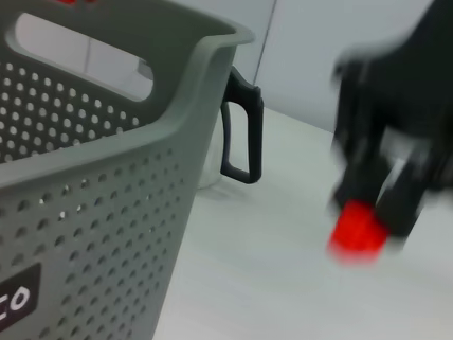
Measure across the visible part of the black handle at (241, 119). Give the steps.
True size ≈ 10.1 cm
Opposite edges: (241, 76), (241, 181)
Size in pixels = 181 - 76 = 105 px
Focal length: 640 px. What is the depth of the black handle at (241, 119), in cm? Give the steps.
Distance = focal length * true size / size in pixels = 640 * 10.1 / 105 = 61.6 cm
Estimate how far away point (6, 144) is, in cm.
43.6
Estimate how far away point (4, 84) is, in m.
0.43
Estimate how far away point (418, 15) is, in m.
0.89
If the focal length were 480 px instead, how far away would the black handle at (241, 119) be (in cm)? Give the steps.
Distance = focal length * true size / size in pixels = 480 * 10.1 / 105 = 46.2 cm
